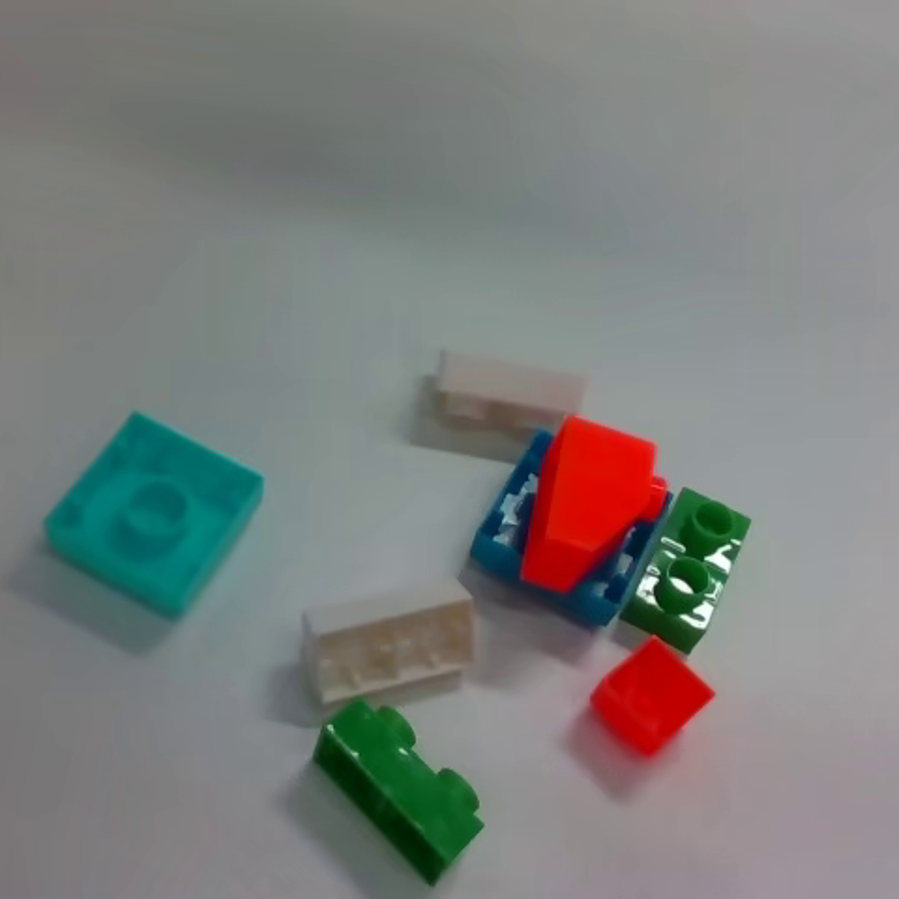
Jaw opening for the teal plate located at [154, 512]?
Close to 0.033m.
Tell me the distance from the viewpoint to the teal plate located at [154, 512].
That's 0.226m.
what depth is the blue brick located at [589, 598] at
Around 0.225m.
